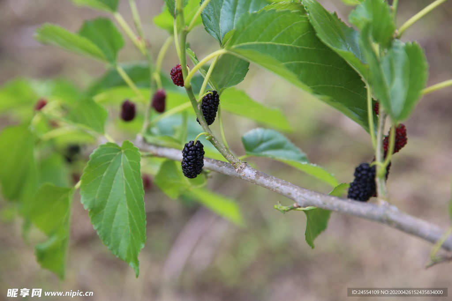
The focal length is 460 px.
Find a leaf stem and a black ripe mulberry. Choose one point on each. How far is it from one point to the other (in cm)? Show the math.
Leaf stem: pixel (202, 63), depth ≈ 24.2 cm
Black ripe mulberry: pixel (363, 183), depth ≈ 24.9 cm
Offset in the image plane ≈ 10.6 cm
Depth offset = 24.9 - 24.2 = 0.7 cm
Distance = sqrt(offset in the image plane^2 + depth offset^2) = sqrt(10.6^2 + 0.7^2) = 10.6 cm
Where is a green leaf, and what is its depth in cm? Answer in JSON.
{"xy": [299, 58], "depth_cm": 25.7}
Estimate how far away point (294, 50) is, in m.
0.25
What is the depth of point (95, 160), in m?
0.30
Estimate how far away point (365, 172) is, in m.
0.25
